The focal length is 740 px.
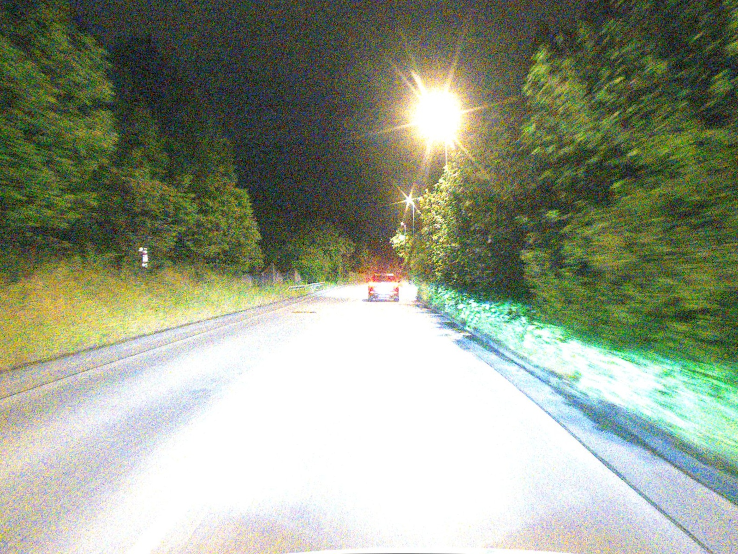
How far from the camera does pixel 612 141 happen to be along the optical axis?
31.0 feet

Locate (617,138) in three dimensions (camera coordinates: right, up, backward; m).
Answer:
(3.22, 1.71, -9.52)

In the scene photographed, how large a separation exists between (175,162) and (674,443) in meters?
23.4

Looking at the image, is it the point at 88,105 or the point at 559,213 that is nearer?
the point at 559,213

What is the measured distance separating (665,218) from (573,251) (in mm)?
2420

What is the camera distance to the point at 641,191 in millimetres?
8104

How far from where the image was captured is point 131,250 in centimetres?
2126

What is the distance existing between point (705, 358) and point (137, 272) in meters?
18.2

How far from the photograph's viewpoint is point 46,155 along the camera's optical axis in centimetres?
1334

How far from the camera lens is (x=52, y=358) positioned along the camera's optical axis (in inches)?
477

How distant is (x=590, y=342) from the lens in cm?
765

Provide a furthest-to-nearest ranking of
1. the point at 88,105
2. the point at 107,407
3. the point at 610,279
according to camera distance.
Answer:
1. the point at 88,105
2. the point at 107,407
3. the point at 610,279

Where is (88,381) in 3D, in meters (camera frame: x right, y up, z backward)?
(-4.10, -1.46, -11.11)

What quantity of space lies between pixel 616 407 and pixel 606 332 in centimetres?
119

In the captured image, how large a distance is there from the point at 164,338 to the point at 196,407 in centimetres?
919

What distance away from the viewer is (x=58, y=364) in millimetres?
12135

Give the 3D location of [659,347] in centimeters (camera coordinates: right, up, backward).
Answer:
(257, -60, -650)

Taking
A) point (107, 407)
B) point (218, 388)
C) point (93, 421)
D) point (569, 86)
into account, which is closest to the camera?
point (93, 421)

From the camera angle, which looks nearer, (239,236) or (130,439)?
(130,439)

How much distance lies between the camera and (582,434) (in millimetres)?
7382

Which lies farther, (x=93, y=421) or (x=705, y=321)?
(x=93, y=421)

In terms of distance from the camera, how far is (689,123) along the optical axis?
891cm

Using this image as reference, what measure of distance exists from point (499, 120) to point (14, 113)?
10373mm
